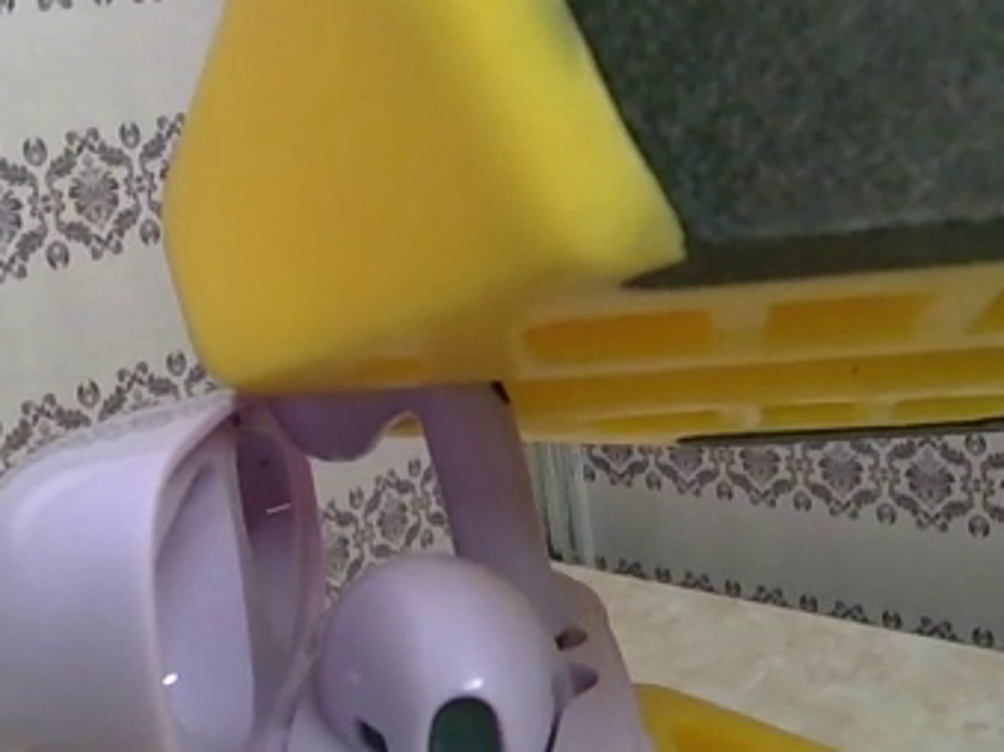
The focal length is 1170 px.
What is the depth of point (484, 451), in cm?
7.6
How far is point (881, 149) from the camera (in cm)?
4.5
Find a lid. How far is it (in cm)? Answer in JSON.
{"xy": [140, 566], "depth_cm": 5.8}
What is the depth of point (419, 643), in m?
0.06
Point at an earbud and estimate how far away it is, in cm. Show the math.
Location: (436, 664)
Edge pixels: (324, 645), (557, 711)
Apparent span = sqrt((557 - 324)**2 + (711 - 645)**2) = 242 px
Actual span ~ 1.3 cm
Distance from the camera = focal length * actual span / apparent span = 1170 * 1.3 / 242 = 6.3 cm
